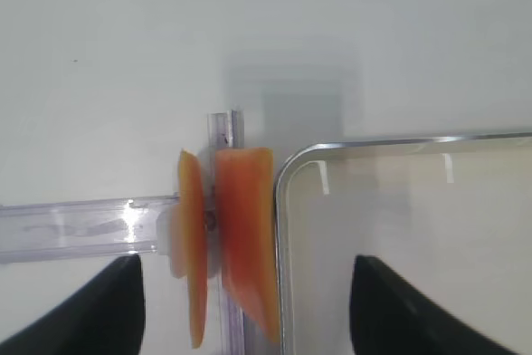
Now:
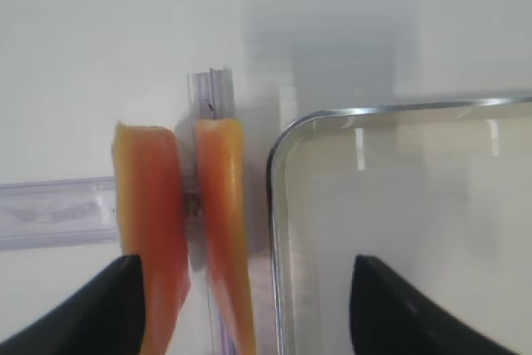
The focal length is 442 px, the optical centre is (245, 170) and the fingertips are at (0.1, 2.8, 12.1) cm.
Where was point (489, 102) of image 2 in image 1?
[442, 140]
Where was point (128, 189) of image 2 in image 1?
[188, 203]
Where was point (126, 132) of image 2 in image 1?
[190, 156]
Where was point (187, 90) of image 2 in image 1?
[207, 126]
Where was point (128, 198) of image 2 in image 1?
[188, 211]
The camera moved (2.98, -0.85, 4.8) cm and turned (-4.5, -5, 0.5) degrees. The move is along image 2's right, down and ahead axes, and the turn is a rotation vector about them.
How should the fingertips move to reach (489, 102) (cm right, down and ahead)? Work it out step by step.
Match in image 1: (442, 140)
Lens distortion: small
Corrected for the turn = (442, 140) rotated by (4.5, 5, -0.5) degrees = (492, 101)
Disparity in x = 492 - 489 = 3 px, too small to triangulate
Depth by eye ≈ 21.0 cm
Right of the camera = (x - centre x) · depth / focal length = (489 - 245) · 21.0 / 442 = 11.6 cm
Down from the camera = (y - centre y) · depth / focal length = (102 - 170) · 21.0 / 442 = -3.2 cm
Offset = (right, down, depth) - fingertips = (11.6, -3.2, 21.0) - (0.1, 2.8, 12.1) = (11.5, -6.0, 8.9) cm
Would the fingertips close on that exact spot? no
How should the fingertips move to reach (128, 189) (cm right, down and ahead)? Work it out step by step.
Match in image 1: (188, 203)
Lens distortion: small
Corrected for the turn = (188, 203) rotated by (4.5, 5, -0.5) degrees = (227, 168)
Disparity in x = 227 - 128 = 99 px
Pixels from centre = 227 - 245 = -18 px
Depth = (focal length · move right - pixels from centre · move ahead) / disparity = (442 · 2.98 - (-18) · 4.8) / 99 = (1317.16 - (-86.4)) / 99 = 1403.56 / 99 = 14.2 cm
Right of the camera = (x - centre x) · depth / focal length = (128 - 245) · 14.2 / 442 = -3.8 cm
Down from the camera = (y - centre y) · depth / focal length = (189 - 170) · 14.2 / 442 = 0.6 cm
Offset = (right, down, depth) - fingertips = (-3.8, 0.6, 14.2) - (0.1, 2.8, 12.1) = (-3.9, -2.2, 2.1) cm
Would the fingertips close on that exact spot? no
